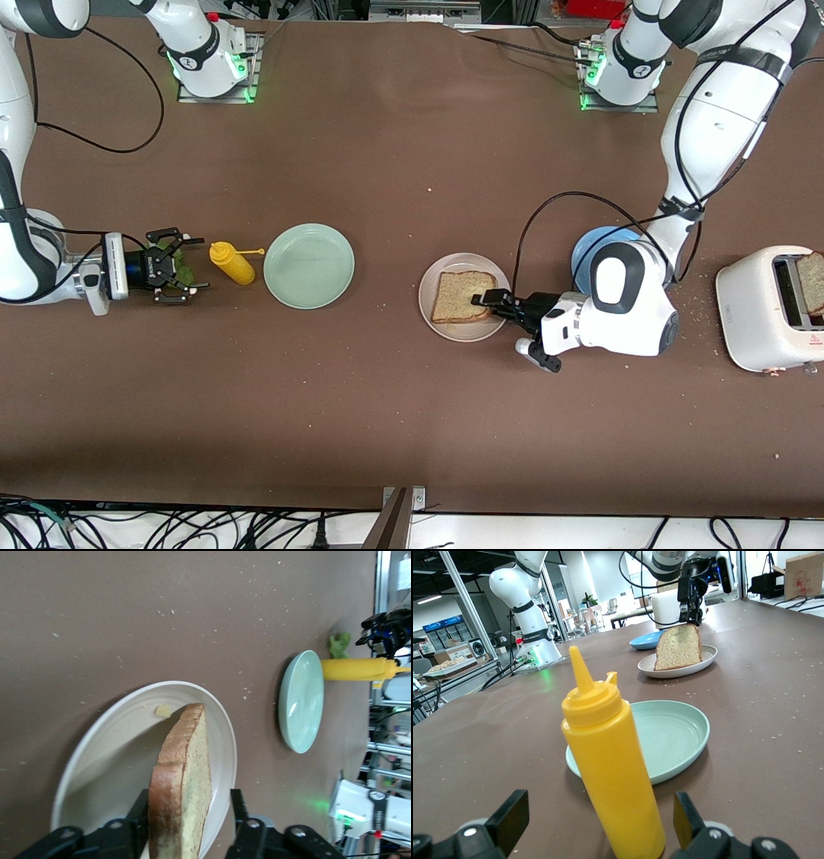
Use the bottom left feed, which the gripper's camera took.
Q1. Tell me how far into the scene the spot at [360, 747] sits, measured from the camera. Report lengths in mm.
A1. 1219

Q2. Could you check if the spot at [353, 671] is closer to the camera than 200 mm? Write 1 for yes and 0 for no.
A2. 0

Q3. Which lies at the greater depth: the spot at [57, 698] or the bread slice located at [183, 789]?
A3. spot at [57, 698]

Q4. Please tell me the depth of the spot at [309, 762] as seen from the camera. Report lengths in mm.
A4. 608

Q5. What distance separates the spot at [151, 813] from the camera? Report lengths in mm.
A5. 132

